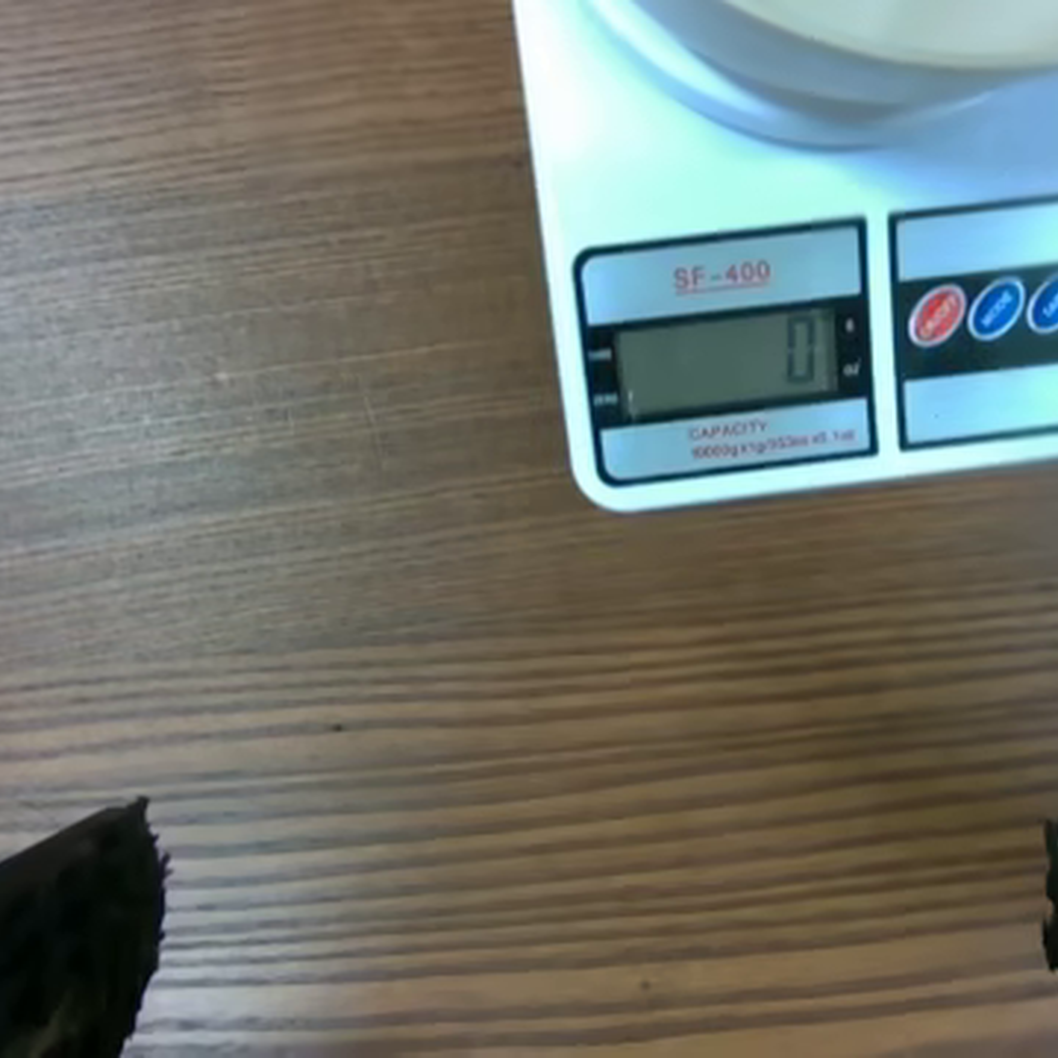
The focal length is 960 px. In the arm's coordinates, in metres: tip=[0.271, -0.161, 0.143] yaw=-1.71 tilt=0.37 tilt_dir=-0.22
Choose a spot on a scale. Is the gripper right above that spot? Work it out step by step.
Scale: pixel (862, 324)
Going straight down, the gripper lands at: (602, 608)
Gap right in the picture ≈ 0.061 m
Gap up in the picture ≈ 0.071 m
Picture right, in the arm's axes = (cos(yaw), sin(yaw)) = (cos(-1.71), sin(-1.71)) = (-0.139, -0.990)
Picture up, in the arm's axes = (-sin(yaw), cos(yaw)) = (0.990, -0.139)
Move = gap right × picture right + gap up × picture up = 0.061 × (-0.139, -0.990) + 0.071 × (0.990, -0.139) = (0.062, -0.070) m
Goal = tip + move = (0.271, -0.161) + (0.062, -0.070) = (0.333, -0.231) m
Distance to move = √(0.062² + (-0.070)²) = 0.094 m
Lined up (within 0.02 m)? 0.094 ≥ 0.02, so no
